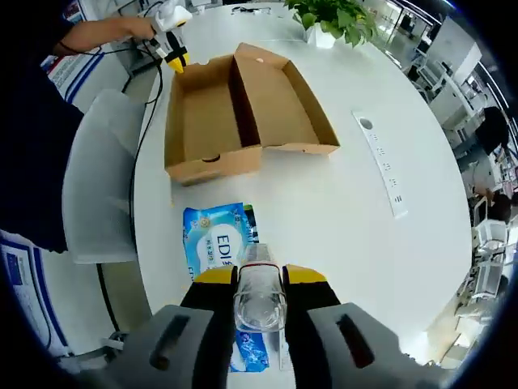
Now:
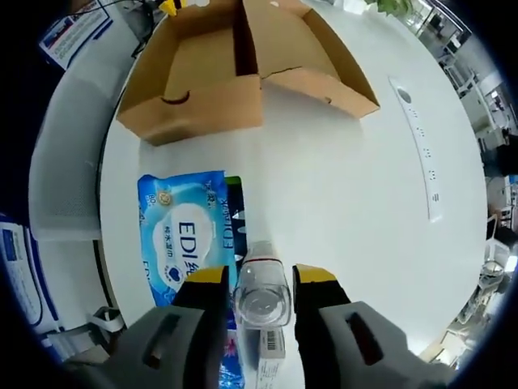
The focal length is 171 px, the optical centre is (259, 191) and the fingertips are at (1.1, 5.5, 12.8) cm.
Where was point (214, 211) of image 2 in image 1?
[240, 227]
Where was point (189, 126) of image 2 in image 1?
[215, 174]
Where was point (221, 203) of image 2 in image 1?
[245, 221]
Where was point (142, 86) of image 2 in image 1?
[173, 143]
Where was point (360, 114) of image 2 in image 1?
[328, 152]
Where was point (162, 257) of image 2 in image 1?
[204, 261]
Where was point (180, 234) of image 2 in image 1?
[218, 244]
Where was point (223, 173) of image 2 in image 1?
[242, 204]
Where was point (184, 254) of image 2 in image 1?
[222, 257]
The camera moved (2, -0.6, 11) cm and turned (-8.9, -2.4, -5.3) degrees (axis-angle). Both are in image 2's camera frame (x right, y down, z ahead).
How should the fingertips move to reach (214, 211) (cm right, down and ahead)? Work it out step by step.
Same point in image 1: (240, 227)
Lens distortion: small
Corrected for the turn = (240, 227) rotated by (8.9, 2.4, 5.3) degrees = (246, 198)
Disparity in x = 246 - 214 = 32 px
Pixels from centre = 246 - 259 = -13 px
Depth = (focal length * move right - pixels from centre * move ahead) / disparity = (171 * 2 - (-13) * 11) / 32 = (342 - (-143)) / 32 = 485 / 32 = 15.2 cm
Right of the camera: about -4.1 cm
Down from the camera: about 1.9 cm
From the fingertips = (right, down, depth) - fingertips = (-4.1, 1.9, 15.2) - (1.1, 5.5, 12.8) = (-5.2, -3.6, 2.4) cm
If I closed now, would that point be between the fingertips? no
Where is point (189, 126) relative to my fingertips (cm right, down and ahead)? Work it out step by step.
Same point in image 1: (215, 174)
Lens distortion: too large to triangulate
Estimated depth: about 17.8 cm
Right of the camera: about -8.2 cm
Down from the camera: about -7.6 cm
From the fingertips = (right, down, depth) - fingertips = (-8.2, -7.6, 17.8) - (1.1, 5.5, 12.8) = (-9.3, -13.1, 5.0) cm
If I closed now, would that point be between the fingertips? no
